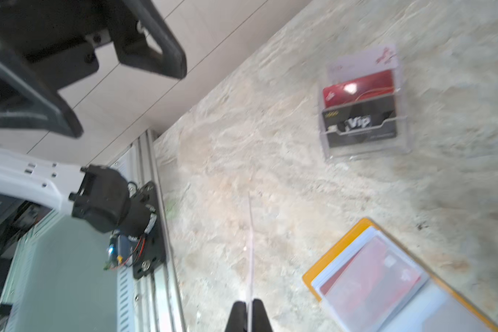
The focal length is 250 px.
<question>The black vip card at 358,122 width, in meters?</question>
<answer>0.05 m</answer>
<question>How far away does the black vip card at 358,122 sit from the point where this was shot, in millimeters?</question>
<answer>330 mm</answer>
